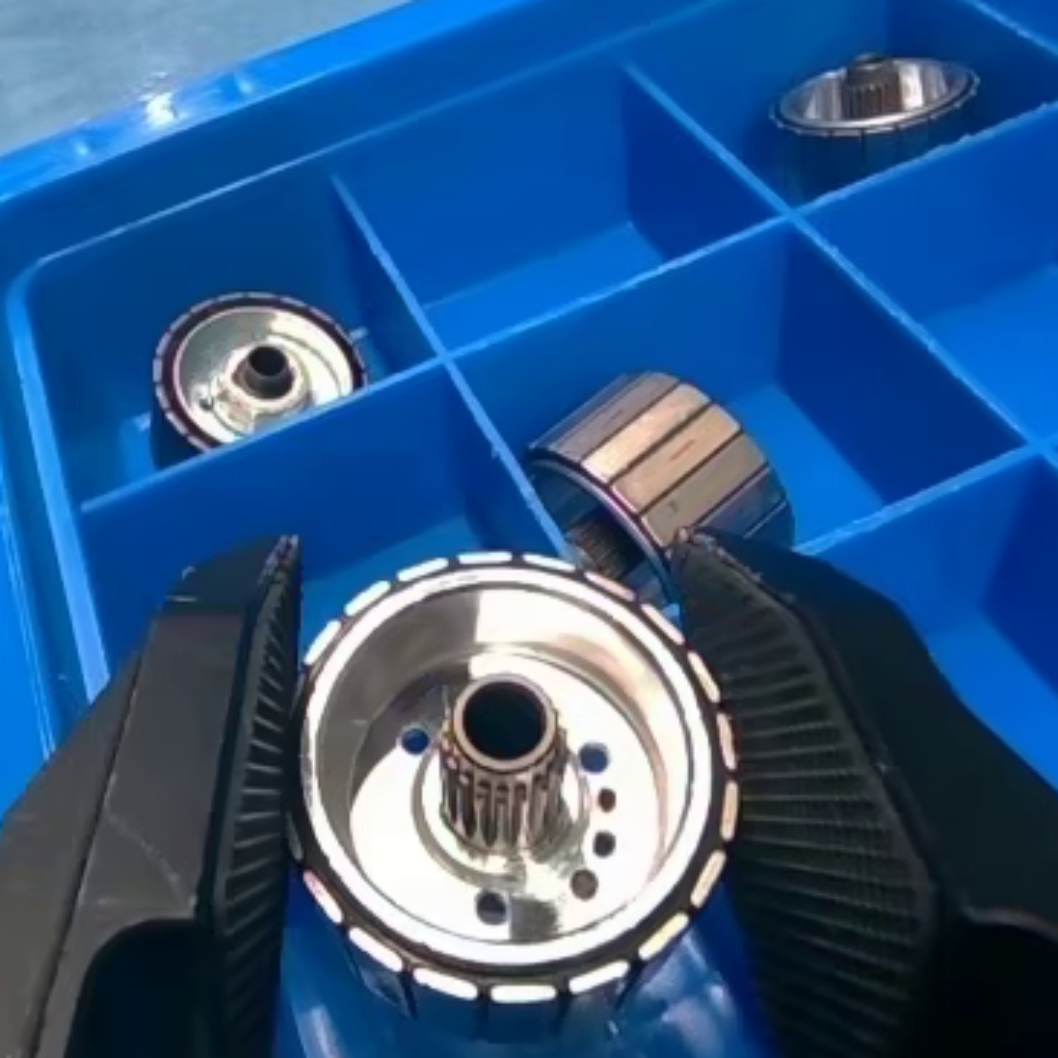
A gripper closing on the metal roller at [518, 796] needs an opening of about 1.3in.
The metal roller at [518, 796] is at a depth of 3.3in.
